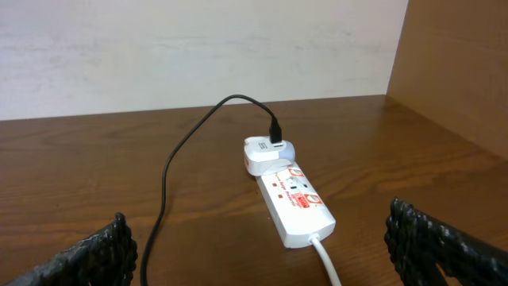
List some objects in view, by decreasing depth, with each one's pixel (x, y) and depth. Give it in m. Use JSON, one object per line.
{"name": "black USB cable", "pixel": [275, 129], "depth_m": 0.353}
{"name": "white power strip", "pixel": [299, 215], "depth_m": 0.290}
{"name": "white USB charger", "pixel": [301, 218], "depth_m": 0.288}

